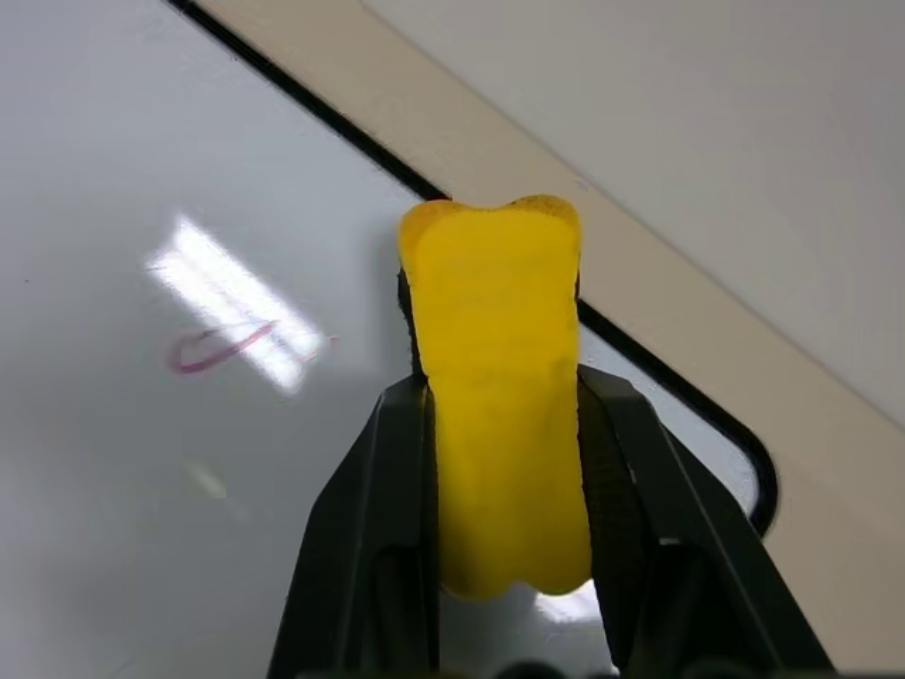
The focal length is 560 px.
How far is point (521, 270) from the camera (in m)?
0.096
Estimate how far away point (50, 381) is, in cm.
11.0
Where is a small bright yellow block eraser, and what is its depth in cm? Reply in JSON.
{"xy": [491, 275], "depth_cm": 9.5}
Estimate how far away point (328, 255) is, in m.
0.120
